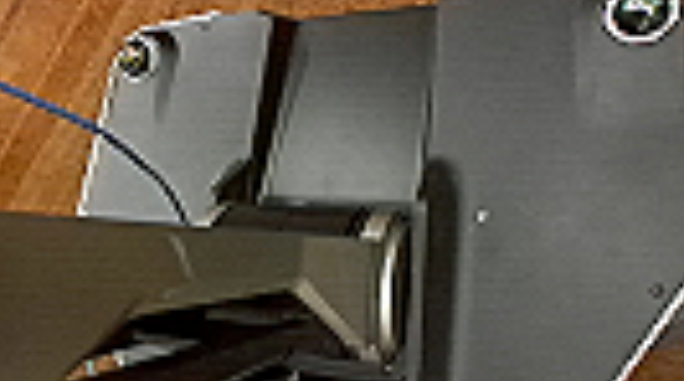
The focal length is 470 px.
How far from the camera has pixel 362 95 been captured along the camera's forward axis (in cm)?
50.7

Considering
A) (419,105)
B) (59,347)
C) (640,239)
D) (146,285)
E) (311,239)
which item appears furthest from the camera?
(419,105)

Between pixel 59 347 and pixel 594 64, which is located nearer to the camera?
pixel 59 347

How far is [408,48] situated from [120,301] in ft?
1.360

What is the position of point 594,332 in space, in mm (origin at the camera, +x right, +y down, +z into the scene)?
(198, 111, 352)

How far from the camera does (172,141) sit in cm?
54.7

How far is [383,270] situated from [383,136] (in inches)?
7.34

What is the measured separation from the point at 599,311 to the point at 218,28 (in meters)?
0.495

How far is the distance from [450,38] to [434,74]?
3.9 cm

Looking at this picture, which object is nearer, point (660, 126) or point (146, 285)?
point (146, 285)

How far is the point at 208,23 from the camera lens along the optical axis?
56.7 cm

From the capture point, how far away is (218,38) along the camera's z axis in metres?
0.557

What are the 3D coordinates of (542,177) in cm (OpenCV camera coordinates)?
(17.3, -1.1, 39.1)

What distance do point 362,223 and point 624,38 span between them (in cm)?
28.0

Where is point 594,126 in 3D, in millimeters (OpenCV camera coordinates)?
(216, -55, 388)

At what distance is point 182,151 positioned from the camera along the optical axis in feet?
1.762

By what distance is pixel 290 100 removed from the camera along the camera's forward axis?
0.539 m

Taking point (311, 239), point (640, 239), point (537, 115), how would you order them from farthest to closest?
point (537, 115) > point (640, 239) > point (311, 239)

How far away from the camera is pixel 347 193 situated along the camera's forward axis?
1.542 feet

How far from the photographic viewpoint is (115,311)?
165 mm

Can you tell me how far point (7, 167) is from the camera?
3.228 feet

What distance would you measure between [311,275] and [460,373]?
0.181m

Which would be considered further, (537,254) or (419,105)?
(419,105)
